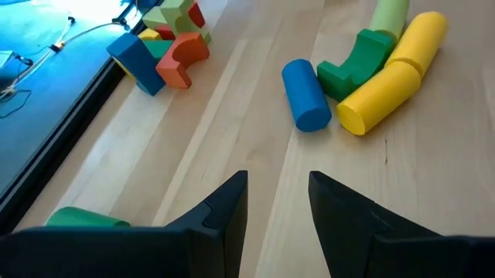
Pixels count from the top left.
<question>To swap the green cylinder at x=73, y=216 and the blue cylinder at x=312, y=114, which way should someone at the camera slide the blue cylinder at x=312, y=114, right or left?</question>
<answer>left</answer>
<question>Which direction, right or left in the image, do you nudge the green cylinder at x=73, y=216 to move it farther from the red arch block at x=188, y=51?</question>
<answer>left</answer>
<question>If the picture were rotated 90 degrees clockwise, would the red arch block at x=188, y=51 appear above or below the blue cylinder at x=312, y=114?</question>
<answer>above</answer>
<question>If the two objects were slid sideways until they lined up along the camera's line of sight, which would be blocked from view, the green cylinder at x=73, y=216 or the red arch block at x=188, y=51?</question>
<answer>the red arch block</answer>
